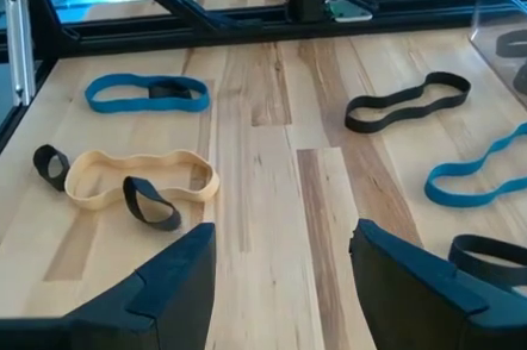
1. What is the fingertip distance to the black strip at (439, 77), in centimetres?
~40.8cm
